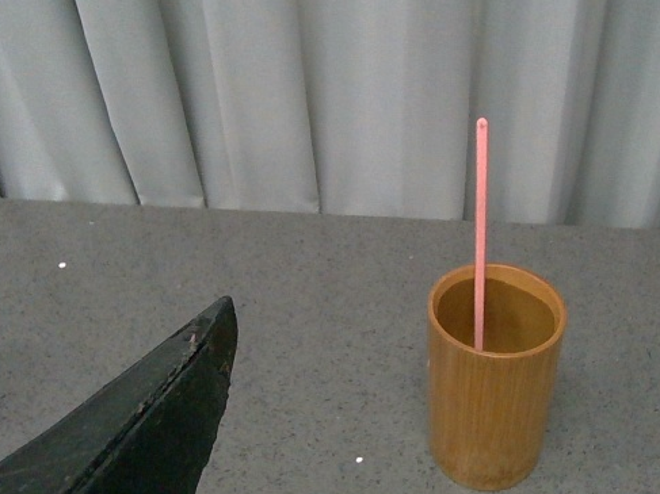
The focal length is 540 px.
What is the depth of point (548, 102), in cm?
56.8
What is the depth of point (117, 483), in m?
0.066
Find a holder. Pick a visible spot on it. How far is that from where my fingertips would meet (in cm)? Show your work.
Where the fingertips would meet: pixel (445, 311), depth ≈ 10.0 cm
Holder: pixel (496, 379), depth ≈ 30.2 cm
Forward = object depth - fingertip depth = 30.2 - 10.0 = 20.2 cm
Right of the fingertips ≈ 4.5 cm
Down from the fingertips ≈ 8.4 cm
Distance = √(forward² + right² + down²) = √(20.2² + 4.5² + 8.4²) = 22.3 cm
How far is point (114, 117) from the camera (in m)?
0.588
